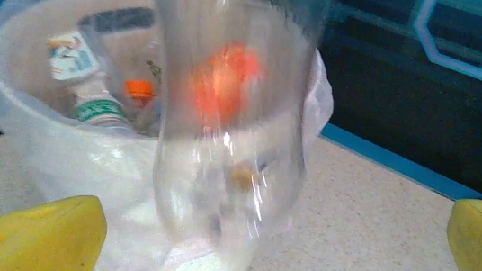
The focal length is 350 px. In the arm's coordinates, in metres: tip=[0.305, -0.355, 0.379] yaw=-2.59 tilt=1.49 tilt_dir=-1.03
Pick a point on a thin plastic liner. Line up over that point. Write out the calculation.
Thin plastic liner: pixel (74, 158)
Where the gripper would land: below the picture
Offset right in the picture: about -0.104 m
Offset up in the picture: about 0.085 m
Picture right, in the arm's axes = (cos(yaw), sin(yaw)) = (cos(-2.59), sin(-2.59)) = (-0.852, -0.524)
Picture up, in the arm's axes = (-sin(yaw), cos(yaw)) = (0.524, -0.852)
Move = offset right * picture right + offset up * picture up = -0.104 * (-0.852, -0.524) + 0.085 * (0.524, -0.852) = (0.133, -0.018) m
Goal = tip + move = (0.305, -0.355) + (0.133, -0.018) = (0.438, -0.373) m
Length of the move = sqrt(0.133^2 + (-0.018)^2) = 0.134 m
Lined up before moving (within 0.02 m)? 0.134 >= 0.02, so no
